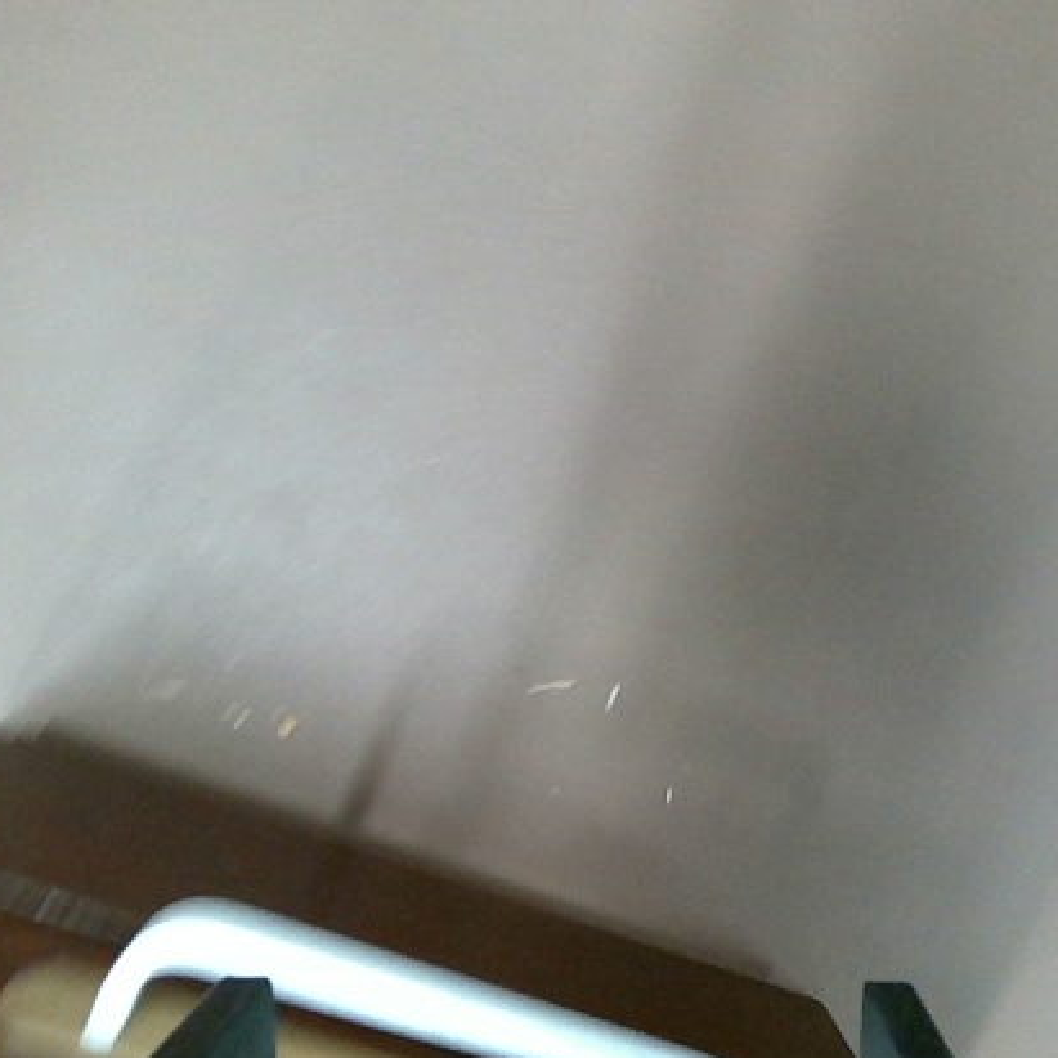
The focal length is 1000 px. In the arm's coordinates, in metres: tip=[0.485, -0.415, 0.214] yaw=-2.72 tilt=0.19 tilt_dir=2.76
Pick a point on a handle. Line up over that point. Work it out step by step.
Handle: pixel (204, 938)
Where the gripper would land: (529, 664)
Error right in the image ≈ -0.078 m
Error up in the image ≈ -0.018 m
Image right, in the arm's axes = (cos(yaw), sin(yaw)) = (cos(-2.72), sin(-2.72)) = (-0.912, -0.409)
Image up, in the arm's axes = (-sin(yaw), cos(yaw)) = (0.409, -0.912)
Move = error right * image right + error up * image up = -0.078 * (-0.912, -0.409) + (-0.018) * (0.409, -0.912) = (0.064, 0.048) m
New position = tip + move = (0.485, -0.415) + (0.064, 0.048) = (0.549, -0.367) m
Length of the move = sqrt(0.064^2 + 0.048^2) = 0.080 m
Lined up before the move (within 0.02 m)? 0.080 >= 0.02, so no
